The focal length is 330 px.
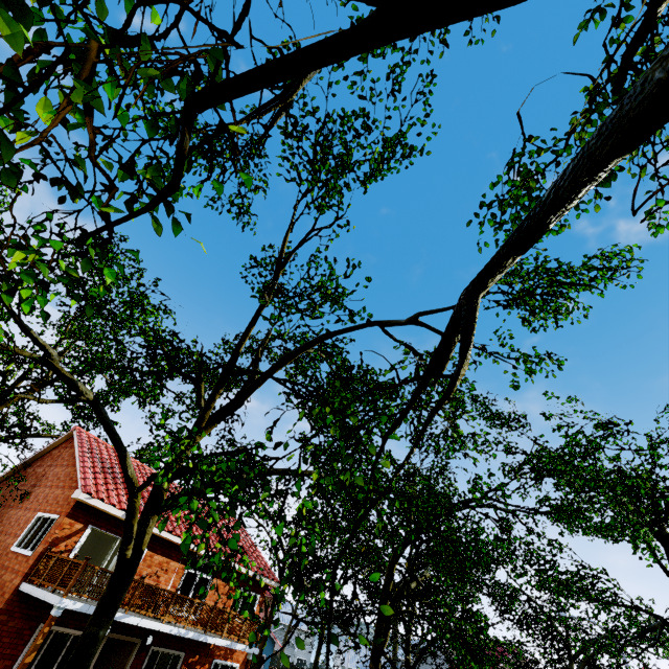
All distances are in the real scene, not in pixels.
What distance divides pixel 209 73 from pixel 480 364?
368 inches

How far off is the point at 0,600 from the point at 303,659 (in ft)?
226

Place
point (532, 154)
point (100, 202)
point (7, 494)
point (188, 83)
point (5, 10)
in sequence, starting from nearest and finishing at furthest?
point (5, 10), point (188, 83), point (100, 202), point (532, 154), point (7, 494)

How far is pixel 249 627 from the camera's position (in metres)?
16.5

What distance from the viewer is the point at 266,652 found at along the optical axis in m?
31.5

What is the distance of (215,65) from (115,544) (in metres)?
18.5

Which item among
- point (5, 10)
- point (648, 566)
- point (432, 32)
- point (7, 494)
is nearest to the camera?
point (5, 10)

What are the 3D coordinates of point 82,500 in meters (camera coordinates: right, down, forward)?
(-9.92, 6.51, 13.15)

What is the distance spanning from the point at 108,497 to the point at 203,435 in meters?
13.2

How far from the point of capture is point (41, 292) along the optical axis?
3.14m

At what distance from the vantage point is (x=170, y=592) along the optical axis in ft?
42.6

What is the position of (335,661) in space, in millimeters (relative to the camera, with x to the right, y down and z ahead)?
(101, 63232, 64750)

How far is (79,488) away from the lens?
43.9 feet

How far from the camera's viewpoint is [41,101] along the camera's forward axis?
1.91 m

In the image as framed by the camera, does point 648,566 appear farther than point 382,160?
Yes

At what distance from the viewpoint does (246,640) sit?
50.3 ft

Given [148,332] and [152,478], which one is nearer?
[152,478]

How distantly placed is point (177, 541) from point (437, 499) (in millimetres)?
12651

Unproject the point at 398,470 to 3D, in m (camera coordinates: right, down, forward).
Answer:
(0.67, 1.41, 3.46)

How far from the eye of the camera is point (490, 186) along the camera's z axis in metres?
5.30

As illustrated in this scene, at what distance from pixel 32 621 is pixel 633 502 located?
66.6 feet

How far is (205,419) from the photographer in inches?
373
